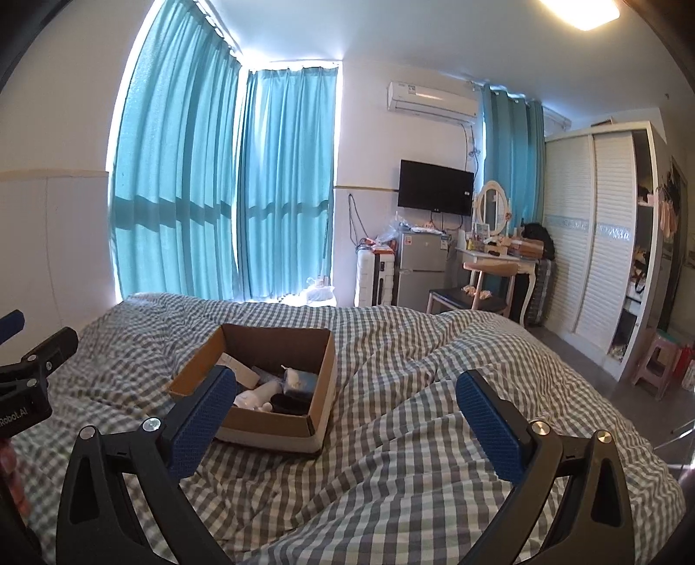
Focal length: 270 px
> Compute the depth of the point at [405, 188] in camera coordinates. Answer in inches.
87.3 in.
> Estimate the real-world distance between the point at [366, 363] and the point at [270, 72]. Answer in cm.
285.9 cm.
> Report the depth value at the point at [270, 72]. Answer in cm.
193.8 cm.
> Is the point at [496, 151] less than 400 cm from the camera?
Yes.
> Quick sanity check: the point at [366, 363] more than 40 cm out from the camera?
Yes.
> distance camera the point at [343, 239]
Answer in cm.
243.0 cm.
